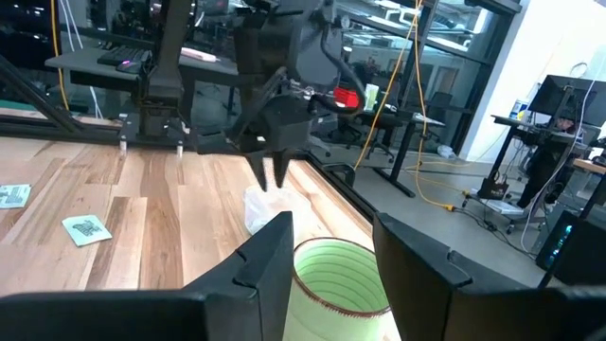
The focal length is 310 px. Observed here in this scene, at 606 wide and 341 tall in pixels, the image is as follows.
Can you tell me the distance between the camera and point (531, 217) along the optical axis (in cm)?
316.5

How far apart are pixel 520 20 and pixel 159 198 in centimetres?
549.4

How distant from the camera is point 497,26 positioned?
176.83 inches

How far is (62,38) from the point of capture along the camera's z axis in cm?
293.3

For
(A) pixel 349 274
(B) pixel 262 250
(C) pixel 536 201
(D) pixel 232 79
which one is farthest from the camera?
(C) pixel 536 201

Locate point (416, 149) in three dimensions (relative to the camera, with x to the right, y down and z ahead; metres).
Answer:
(1.433, -0.296, 4.127)

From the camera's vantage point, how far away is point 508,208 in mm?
3229

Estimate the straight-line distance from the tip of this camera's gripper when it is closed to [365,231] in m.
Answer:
0.420

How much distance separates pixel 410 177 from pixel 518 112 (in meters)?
1.393

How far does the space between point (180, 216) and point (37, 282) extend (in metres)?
0.172

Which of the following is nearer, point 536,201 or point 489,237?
point 489,237

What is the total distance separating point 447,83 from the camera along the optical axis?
470.8 centimetres

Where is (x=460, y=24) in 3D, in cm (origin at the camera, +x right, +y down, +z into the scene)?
(218.5, -212.8, 440.7)

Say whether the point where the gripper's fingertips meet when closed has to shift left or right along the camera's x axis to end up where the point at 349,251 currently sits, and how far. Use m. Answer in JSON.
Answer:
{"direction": "right", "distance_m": 0.025}

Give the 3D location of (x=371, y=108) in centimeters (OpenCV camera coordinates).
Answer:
(54.8, -55.3, 271.0)

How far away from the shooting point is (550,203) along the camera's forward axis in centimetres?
309.8

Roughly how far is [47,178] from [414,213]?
284.3 centimetres

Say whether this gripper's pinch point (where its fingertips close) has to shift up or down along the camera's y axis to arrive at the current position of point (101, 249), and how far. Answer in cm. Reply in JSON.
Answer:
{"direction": "down", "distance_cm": 6.8}

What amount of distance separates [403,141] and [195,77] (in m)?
2.632

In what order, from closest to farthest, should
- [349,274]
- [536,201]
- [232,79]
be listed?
[349,274]
[232,79]
[536,201]

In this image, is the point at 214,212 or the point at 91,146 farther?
the point at 91,146

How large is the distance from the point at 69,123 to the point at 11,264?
1.254 ft

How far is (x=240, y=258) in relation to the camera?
0.235 ft

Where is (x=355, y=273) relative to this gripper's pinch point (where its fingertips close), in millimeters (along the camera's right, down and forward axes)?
(30, 71, 159)

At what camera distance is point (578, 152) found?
9.433 ft

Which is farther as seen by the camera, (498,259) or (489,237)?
(489,237)

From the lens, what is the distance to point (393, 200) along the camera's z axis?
3.090 meters
